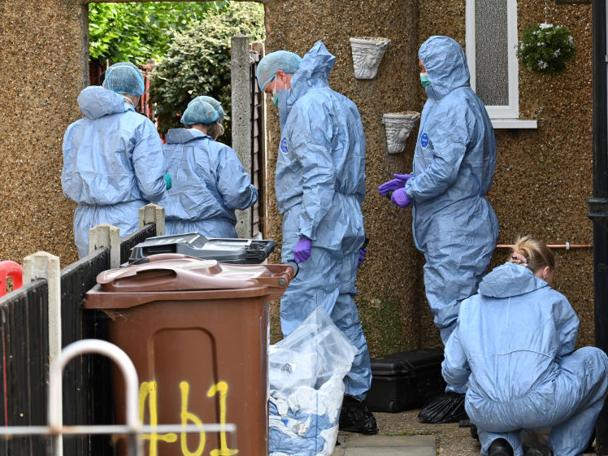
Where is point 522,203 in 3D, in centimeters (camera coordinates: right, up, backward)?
(150, 17, -1490)

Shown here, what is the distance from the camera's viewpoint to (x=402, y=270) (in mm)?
14387

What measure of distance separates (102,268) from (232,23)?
77.7ft

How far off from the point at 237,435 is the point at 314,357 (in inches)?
93.5

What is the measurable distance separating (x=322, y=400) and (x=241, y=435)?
2241 mm

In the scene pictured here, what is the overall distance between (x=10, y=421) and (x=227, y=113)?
2540 centimetres

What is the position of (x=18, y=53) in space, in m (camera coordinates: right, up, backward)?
(-1.90, 1.16, -14.41)

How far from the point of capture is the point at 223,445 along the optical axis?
7425 millimetres

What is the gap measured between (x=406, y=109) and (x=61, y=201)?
2.39m

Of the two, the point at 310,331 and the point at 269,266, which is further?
the point at 310,331

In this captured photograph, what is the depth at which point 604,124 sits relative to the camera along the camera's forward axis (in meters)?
10.3

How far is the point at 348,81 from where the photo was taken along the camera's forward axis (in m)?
14.0

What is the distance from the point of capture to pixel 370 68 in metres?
13.9

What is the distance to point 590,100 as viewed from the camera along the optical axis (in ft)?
48.0

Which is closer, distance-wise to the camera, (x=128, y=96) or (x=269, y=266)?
(x=269, y=266)

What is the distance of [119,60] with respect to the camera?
99.6 feet

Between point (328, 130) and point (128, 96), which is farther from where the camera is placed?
point (128, 96)

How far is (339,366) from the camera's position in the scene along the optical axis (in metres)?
9.97

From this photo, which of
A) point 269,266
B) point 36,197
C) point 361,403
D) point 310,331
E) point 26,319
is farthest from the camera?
point 36,197

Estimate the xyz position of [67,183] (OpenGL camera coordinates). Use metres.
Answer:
(-1.43, 0.27, -13.09)

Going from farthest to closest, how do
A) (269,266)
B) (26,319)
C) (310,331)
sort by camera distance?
(310,331) → (269,266) → (26,319)

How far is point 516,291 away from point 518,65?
215 inches

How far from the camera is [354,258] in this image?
12268 mm
